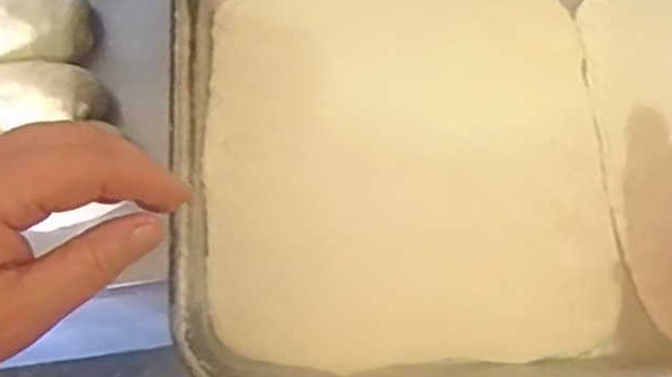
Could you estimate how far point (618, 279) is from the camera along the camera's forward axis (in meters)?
0.338

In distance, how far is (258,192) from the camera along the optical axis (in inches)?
14.31

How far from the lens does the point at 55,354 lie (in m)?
1.101

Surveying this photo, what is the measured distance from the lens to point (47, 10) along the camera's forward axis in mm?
514

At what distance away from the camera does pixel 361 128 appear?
368mm

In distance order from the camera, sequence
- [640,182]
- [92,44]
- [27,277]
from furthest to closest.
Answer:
[92,44] → [640,182] → [27,277]

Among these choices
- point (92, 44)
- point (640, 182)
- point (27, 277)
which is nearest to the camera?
point (27, 277)

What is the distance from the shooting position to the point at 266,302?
354 mm

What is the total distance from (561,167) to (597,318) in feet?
0.235

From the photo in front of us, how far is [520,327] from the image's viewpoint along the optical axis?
342mm

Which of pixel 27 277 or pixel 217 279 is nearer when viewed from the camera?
pixel 27 277

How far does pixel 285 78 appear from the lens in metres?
0.372

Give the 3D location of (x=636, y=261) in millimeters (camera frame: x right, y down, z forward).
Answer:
(136, 33, 338)

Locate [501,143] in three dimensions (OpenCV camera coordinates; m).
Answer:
(0.079, -0.022, 0.362)

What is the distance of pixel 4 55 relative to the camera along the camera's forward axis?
1.678 ft

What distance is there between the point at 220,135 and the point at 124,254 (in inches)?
3.87

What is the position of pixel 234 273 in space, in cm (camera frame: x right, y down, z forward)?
(-4.6, 3.9, 35.5)

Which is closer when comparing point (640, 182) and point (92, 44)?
point (640, 182)

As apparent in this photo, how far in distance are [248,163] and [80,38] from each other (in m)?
0.225

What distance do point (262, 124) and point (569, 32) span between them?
158 millimetres

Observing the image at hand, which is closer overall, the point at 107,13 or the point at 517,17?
the point at 517,17

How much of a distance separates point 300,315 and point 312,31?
0.137 metres

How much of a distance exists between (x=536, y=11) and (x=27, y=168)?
0.246 m
